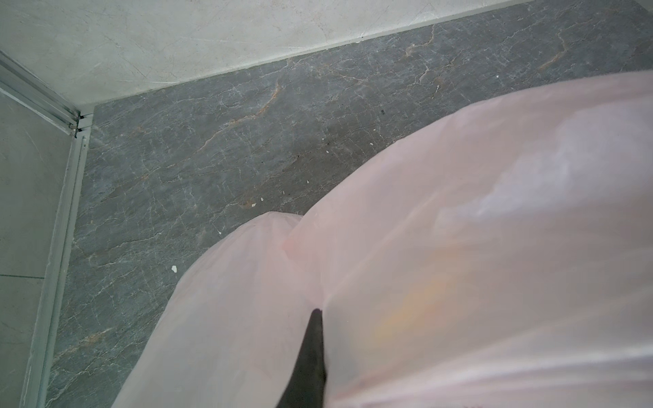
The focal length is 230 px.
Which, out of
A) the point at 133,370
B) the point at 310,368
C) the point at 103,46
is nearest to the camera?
the point at 310,368

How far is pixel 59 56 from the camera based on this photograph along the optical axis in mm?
377

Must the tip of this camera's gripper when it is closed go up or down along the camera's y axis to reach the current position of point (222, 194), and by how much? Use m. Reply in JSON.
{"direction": "up", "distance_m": 0.049}

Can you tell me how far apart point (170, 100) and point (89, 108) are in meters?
0.18

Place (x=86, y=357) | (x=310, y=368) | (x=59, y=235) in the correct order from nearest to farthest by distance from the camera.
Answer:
(x=310, y=368) < (x=86, y=357) < (x=59, y=235)

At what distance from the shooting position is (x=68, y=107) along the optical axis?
0.44 m

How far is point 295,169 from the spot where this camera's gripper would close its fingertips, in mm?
285

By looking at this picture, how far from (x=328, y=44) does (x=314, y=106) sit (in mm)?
157

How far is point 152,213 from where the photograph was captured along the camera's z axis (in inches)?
13.58

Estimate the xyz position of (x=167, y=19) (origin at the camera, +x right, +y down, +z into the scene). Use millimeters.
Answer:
(-261, -267, 375)

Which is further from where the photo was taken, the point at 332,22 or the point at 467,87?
the point at 332,22

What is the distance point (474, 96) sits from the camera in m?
0.40

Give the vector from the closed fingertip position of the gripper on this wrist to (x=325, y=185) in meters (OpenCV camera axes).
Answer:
(0.000, -0.063, 0.255)

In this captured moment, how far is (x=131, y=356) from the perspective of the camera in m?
0.28

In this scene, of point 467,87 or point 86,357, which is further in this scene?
point 467,87

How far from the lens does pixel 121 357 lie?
10.89 inches

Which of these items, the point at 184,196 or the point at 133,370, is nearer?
the point at 133,370

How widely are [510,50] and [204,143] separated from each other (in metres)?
0.59

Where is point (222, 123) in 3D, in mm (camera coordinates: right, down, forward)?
(-182, -114, 401)

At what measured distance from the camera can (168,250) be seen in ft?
1.06

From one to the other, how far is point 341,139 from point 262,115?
146mm

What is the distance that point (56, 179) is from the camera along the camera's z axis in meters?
0.40

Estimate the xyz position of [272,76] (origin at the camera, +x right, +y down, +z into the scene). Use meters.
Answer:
(-0.104, -0.209, 0.438)

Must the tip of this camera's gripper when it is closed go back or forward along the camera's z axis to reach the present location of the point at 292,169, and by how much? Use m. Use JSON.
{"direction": "forward", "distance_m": 0.268}

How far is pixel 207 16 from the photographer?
387 millimetres

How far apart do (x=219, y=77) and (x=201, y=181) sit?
0.688ft

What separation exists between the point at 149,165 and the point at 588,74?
78.0cm
